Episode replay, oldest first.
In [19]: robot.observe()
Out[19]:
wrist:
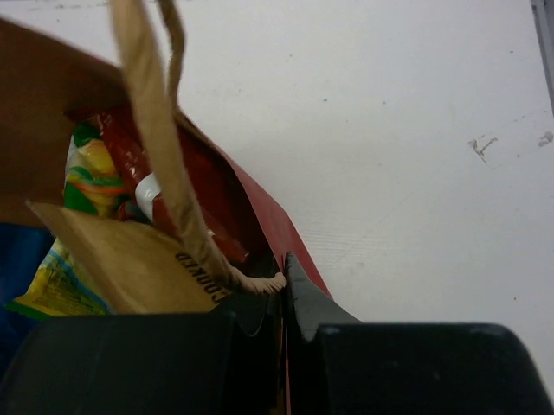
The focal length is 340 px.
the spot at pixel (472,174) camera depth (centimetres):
40.7
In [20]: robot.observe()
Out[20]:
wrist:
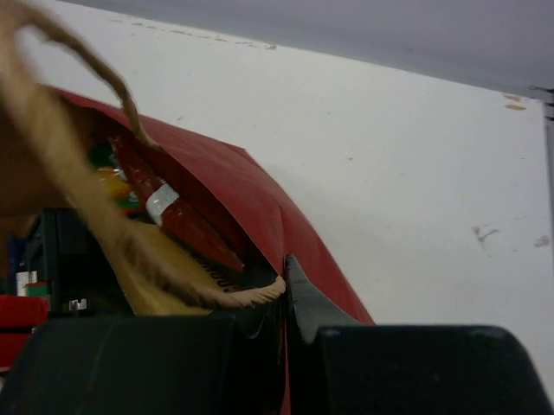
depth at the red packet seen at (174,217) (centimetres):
17.2
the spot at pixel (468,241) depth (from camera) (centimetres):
44.2
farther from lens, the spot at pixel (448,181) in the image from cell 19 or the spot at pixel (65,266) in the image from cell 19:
spot at pixel (448,181) in the image from cell 19
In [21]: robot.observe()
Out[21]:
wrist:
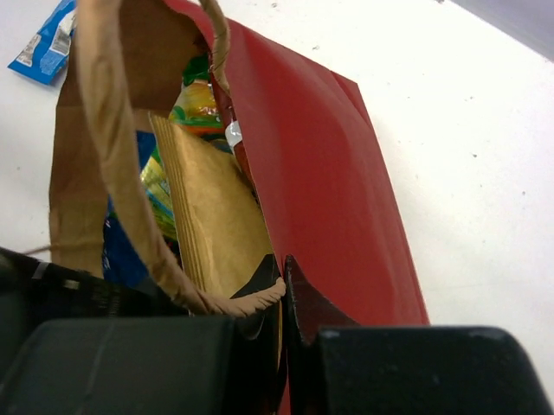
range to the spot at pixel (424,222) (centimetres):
41.8
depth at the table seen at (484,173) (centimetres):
43.2
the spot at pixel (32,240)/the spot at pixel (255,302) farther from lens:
spot at pixel (32,240)
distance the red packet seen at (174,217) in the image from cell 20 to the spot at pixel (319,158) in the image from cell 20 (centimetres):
33.7
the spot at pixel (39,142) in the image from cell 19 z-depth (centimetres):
21.3
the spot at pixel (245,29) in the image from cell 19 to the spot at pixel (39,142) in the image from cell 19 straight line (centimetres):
35.4
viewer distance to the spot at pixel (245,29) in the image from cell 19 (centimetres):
47.6
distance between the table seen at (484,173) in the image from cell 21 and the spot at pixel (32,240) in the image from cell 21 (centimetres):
56.7
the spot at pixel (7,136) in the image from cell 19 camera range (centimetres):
19.9
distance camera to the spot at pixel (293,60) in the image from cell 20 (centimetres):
55.1
